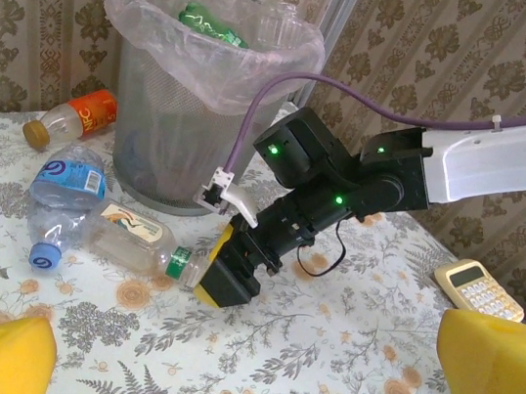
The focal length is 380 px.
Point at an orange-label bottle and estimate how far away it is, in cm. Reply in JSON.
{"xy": [97, 109], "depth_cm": 62.7}
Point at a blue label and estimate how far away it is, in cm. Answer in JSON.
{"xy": [72, 175], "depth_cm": 50.8}
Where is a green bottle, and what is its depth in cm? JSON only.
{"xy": [197, 17], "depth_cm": 55.1}
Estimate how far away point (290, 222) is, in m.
0.406
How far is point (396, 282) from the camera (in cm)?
63.7
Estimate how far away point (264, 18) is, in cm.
57.8
